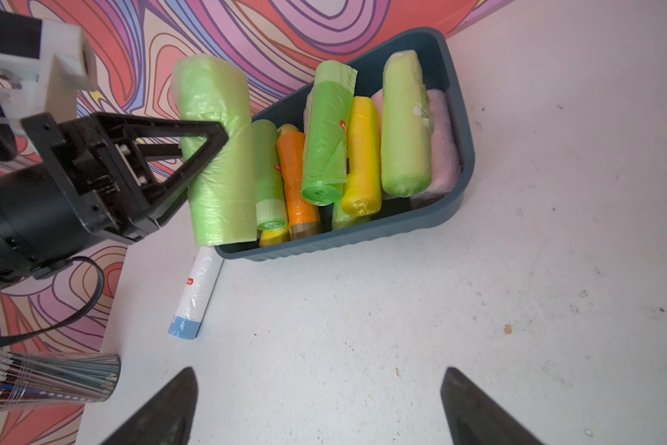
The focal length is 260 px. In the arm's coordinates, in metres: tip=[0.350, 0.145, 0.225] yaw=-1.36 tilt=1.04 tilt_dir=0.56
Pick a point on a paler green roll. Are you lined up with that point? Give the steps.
Paler green roll: pixel (210, 83)
Spot straight below the gripper: (428, 382)
Gap right in the picture ≈ -0.084 m
Gap up in the picture ≈ 0.190 m
Picture right, in the arm's axes = (cos(yaw), sin(yaw)) = (cos(-1.36), sin(-1.36)) = (0.209, -0.978)
Picture up, in the arm's axes = (-sin(yaw), cos(yaw)) = (0.978, 0.209)
Move = gap right * picture right + gap up * picture up = -0.084 * (0.209, -0.978) + 0.190 * (0.978, 0.209) = (0.168, 0.122) m
Target = tip + move = (0.350, 0.145) + (0.168, 0.122) = (0.518, 0.267) m
Distance to move = sqrt(0.168^2 + 0.122^2) = 0.208 m
Lined up (within 0.02 m)? 0.208 >= 0.02, so no
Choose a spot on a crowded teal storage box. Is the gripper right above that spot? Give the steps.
Crowded teal storage box: pixel (397, 219)
Spot straight below the gripper: (428, 382)
Gap right in the picture ≈ 0.008 m (measured parallel to the ground, though from here the point appears left of the landing spot)
Gap up in the picture ≈ 0.131 m
Picture right, in the arm's axes = (cos(yaw), sin(yaw)) = (cos(-1.36), sin(-1.36)) = (0.209, -0.978)
Picture up, in the arm's axes = (-sin(yaw), cos(yaw)) = (0.978, 0.209)
Move = gap right * picture right + gap up * picture up = 0.008 * (0.209, -0.978) + 0.131 * (0.978, 0.209) = (0.130, 0.020) m
Target = tip + move = (0.350, 0.145) + (0.130, 0.020) = (0.480, 0.165) m
Distance to move = sqrt(0.130^2 + 0.020^2) = 0.132 m
Lined up (within 0.02 m)? 0.132 >= 0.02, so no
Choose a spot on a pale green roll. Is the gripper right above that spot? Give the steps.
Pale green roll: pixel (407, 124)
Spot straight below the gripper: (428, 382)
Gap right in the picture ≈ 0.036 m (measured parallel to the ground, though from here the point appears left of the landing spot)
Gap up in the picture ≈ 0.216 m
Picture right, in the arm's axes = (cos(yaw), sin(yaw)) = (cos(-1.36), sin(-1.36)) = (0.209, -0.978)
Picture up, in the arm's axes = (-sin(yaw), cos(yaw)) = (0.978, 0.209)
Move = gap right * picture right + gap up * picture up = 0.036 * (0.209, -0.978) + 0.216 * (0.978, 0.209) = (0.219, 0.010) m
Target = tip + move = (0.350, 0.145) + (0.219, 0.010) = (0.569, 0.155) m
Distance to move = sqrt(0.219^2 + 0.010^2) = 0.219 m
Lined up (within 0.02 m)? 0.219 >= 0.02, so no
